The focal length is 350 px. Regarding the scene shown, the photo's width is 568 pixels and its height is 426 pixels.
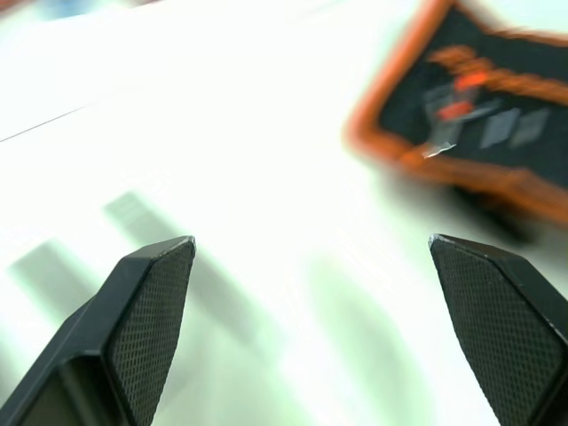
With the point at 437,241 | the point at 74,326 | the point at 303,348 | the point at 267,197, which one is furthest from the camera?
the point at 267,197

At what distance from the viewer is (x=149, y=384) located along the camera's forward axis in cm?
7.1

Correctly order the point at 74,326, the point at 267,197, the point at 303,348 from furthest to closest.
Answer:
the point at 267,197, the point at 303,348, the point at 74,326

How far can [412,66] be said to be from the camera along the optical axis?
0.217m

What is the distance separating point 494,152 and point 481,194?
0.085 feet

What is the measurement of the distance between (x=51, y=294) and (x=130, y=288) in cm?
11.1

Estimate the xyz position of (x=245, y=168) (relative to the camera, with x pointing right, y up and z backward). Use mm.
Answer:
(-20, 23, -185)

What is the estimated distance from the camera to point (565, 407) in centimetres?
5.6

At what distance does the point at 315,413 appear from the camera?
0.392 feet

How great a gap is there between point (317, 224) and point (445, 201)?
61mm

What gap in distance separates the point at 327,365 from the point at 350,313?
0.071 feet

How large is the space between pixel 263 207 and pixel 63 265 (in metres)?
0.095

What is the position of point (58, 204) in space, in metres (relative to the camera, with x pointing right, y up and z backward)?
(-0.115, 0.003, -0.179)

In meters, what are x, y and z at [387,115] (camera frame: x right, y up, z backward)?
(0.058, 0.053, -0.195)

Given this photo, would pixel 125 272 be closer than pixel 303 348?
Yes

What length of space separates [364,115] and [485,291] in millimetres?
141

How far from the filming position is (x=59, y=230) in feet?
0.557

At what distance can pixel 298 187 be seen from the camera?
17.5 cm

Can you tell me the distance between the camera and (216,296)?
0.477 feet

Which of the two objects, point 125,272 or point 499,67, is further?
point 499,67

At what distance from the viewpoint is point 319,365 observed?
0.128 metres

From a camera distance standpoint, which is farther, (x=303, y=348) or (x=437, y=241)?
(x=303, y=348)

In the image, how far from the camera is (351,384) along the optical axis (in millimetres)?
124
